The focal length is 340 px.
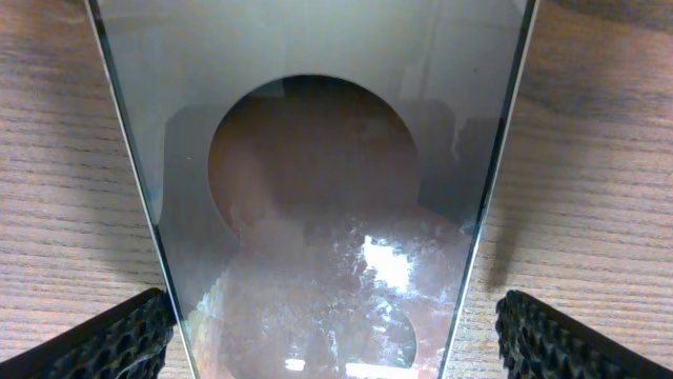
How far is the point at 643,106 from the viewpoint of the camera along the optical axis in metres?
0.08

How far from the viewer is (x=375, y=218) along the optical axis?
8.4 cm

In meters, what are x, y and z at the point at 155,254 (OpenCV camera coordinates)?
(-0.050, 0.017, 0.091)

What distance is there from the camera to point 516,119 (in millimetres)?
77

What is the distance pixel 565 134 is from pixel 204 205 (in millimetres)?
86

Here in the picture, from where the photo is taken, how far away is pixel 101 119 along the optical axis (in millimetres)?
74

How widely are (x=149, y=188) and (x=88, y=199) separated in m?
0.02

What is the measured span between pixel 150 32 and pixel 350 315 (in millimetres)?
83

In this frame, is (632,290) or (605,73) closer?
(605,73)

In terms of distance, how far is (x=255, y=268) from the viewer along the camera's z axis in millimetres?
89

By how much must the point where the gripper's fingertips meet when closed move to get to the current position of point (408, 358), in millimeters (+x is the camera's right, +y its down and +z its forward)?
(22, 18, 10)

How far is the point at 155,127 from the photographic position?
73 mm

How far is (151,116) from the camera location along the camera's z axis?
0.237 feet

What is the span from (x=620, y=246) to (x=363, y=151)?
0.08 meters

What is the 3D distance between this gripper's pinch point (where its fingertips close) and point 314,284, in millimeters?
11

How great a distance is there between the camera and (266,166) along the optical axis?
0.08 m

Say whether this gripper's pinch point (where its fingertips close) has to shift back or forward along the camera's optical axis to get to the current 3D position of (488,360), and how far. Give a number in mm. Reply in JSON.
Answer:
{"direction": "forward", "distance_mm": 21}

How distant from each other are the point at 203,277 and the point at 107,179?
0.03 metres

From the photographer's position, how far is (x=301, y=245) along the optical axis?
86mm

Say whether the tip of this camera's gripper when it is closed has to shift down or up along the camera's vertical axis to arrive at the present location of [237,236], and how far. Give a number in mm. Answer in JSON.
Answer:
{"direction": "up", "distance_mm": 22}

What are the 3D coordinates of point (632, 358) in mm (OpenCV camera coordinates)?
(54, 31, 62)

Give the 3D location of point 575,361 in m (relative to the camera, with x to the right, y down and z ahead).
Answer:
(0.046, 0.033, 0.066)

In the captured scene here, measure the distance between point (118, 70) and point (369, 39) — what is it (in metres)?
0.05

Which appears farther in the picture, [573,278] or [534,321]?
[573,278]
